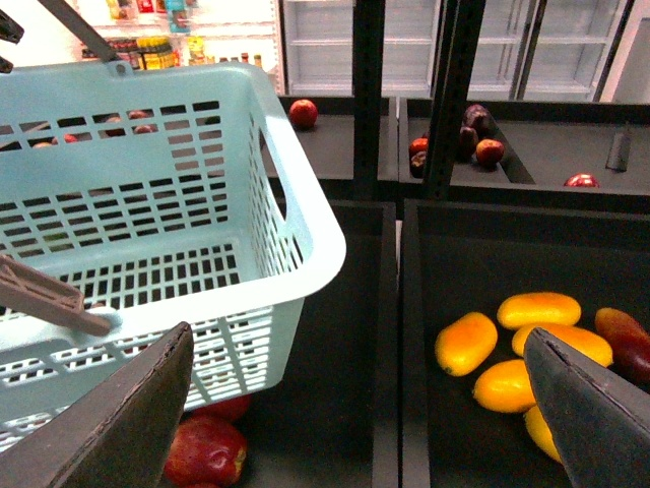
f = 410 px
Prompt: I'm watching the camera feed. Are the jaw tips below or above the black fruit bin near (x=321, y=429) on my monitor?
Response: The jaw tips appear above the black fruit bin near (x=321, y=429) in the picture.

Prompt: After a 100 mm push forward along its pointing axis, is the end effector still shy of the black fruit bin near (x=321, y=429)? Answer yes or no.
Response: yes

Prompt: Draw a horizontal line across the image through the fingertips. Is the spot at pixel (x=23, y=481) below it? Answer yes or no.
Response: Yes.

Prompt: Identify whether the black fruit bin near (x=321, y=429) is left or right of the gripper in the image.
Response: For the black fruit bin near (x=321, y=429), it's left.

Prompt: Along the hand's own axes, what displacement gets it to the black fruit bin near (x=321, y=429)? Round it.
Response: Move 1 in to the left, 15 in down and 9 in forward.

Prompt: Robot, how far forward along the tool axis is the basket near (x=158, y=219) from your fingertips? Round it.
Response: 13 in more.

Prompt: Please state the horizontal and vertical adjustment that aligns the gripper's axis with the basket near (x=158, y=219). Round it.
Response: The alignment correction needed for the basket near (x=158, y=219) in gripper coordinates is 8 in to the left and 5 in down.

